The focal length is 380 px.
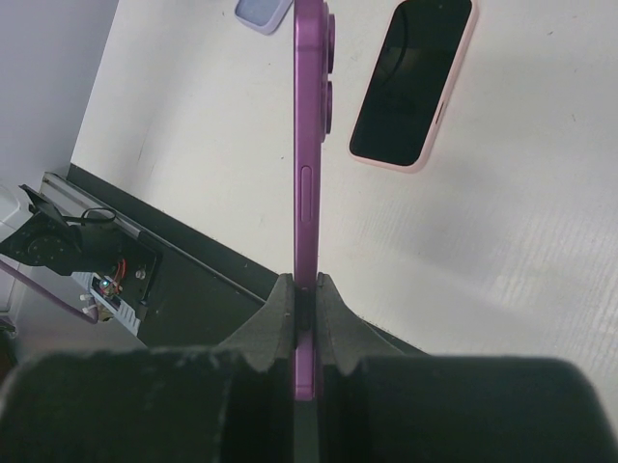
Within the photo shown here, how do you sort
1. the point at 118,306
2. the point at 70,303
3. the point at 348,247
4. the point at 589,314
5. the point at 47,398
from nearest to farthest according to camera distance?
1. the point at 47,398
2. the point at 589,314
3. the point at 348,247
4. the point at 118,306
5. the point at 70,303

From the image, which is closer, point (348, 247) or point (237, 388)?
point (237, 388)

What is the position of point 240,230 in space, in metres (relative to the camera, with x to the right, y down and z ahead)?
(-0.077, -0.007, 0.419)

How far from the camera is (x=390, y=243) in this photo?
1.060ft

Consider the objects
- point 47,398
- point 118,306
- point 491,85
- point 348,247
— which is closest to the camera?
point 47,398

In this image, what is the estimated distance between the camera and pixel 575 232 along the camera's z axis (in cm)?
25.3

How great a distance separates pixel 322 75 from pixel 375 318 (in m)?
0.258

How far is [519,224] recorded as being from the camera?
0.271 metres

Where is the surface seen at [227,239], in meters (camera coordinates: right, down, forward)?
(-0.094, 0.003, 0.429)

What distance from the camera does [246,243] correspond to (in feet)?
1.353

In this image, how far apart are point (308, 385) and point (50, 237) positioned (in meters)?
0.431

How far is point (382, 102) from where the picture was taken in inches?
13.04

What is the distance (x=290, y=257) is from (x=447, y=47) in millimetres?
231

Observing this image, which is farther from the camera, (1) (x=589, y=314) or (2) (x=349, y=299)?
(2) (x=349, y=299)

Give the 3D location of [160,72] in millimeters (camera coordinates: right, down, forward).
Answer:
(-217, -239, 544)

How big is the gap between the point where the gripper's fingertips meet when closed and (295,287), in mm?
27

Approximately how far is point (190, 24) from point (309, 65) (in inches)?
20.46

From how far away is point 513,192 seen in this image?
276 millimetres

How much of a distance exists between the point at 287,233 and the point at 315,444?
19.6 cm

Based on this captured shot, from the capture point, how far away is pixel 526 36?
0.930ft

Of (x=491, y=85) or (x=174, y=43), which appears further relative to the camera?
(x=174, y=43)

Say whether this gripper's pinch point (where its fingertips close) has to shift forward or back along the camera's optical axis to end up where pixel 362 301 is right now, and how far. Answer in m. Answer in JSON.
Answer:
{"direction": "forward", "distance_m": 0.182}

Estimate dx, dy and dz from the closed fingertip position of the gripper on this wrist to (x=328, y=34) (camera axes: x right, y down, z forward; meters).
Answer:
(0.006, -0.069, -0.055)

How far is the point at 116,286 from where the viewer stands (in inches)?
20.64

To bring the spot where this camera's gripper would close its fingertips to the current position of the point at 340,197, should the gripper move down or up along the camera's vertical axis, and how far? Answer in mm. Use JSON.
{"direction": "up", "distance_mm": 55}

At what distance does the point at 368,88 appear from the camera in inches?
13.44

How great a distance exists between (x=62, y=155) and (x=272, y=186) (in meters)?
0.562
